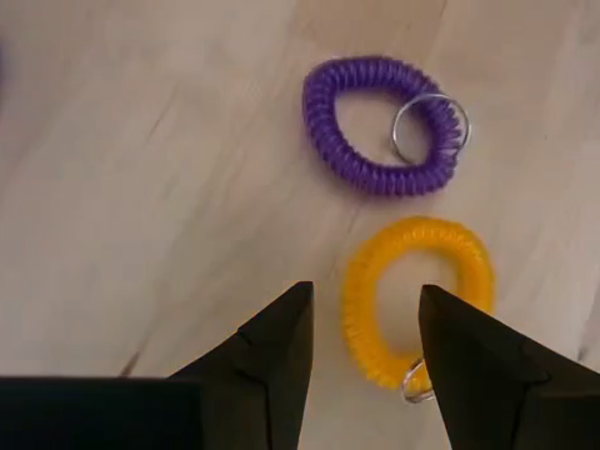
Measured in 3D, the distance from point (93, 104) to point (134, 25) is 0.03 m.
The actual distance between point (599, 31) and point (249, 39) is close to 0.14 m.
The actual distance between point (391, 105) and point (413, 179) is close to 0.03 m.
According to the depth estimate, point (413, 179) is 0.13 m from the camera.
